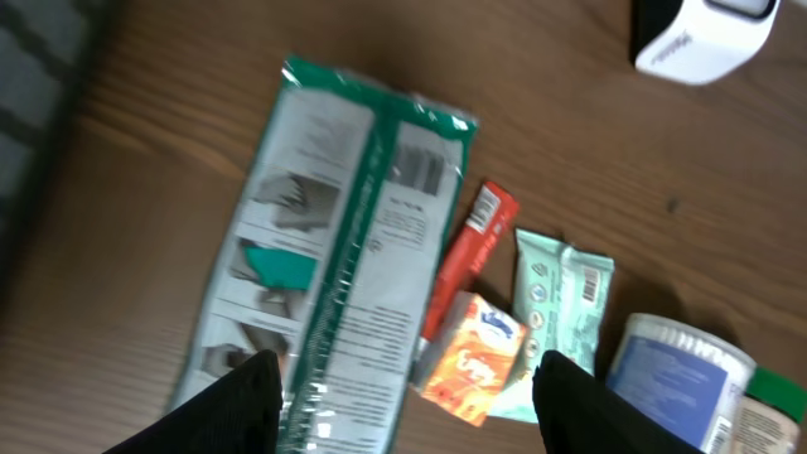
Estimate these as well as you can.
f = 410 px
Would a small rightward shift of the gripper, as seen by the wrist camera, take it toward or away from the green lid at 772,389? toward
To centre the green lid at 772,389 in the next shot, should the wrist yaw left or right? right
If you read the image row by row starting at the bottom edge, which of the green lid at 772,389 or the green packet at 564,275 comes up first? the green lid
